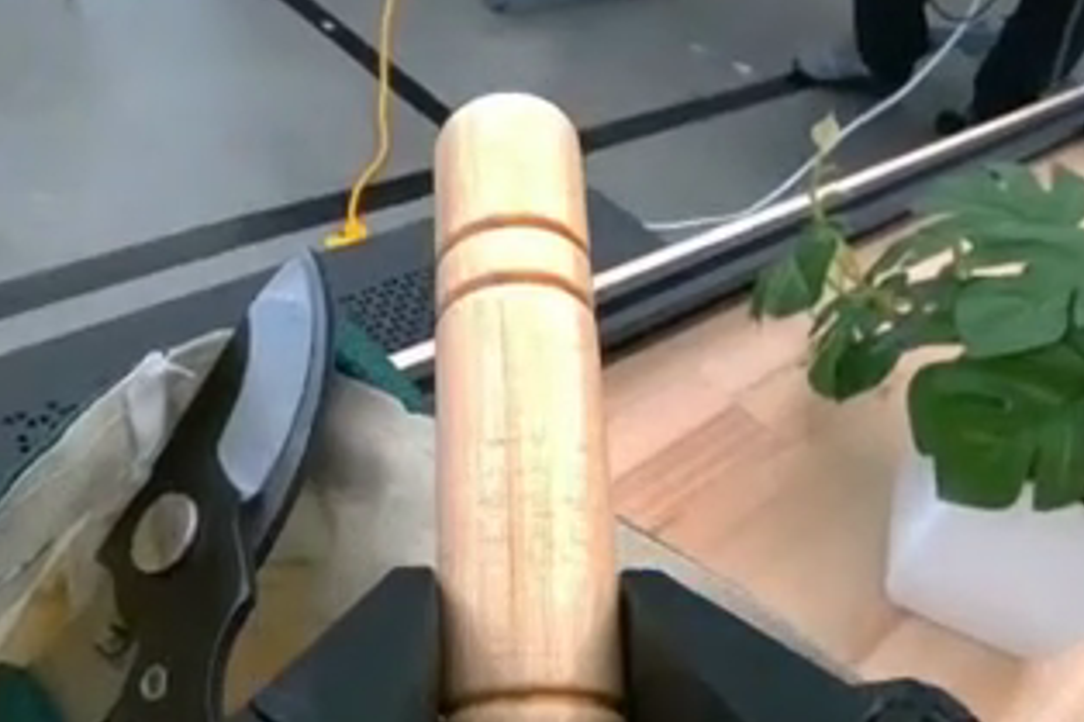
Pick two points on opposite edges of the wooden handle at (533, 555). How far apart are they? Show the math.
Actual size ≈ 1.6 cm
Edges: (440, 563), (613, 549)
Size in the image = √((613 - 440)² + (563 - 549)²) = 174 px
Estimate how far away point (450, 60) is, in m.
2.502
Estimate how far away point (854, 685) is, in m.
0.078
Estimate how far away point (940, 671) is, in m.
0.338
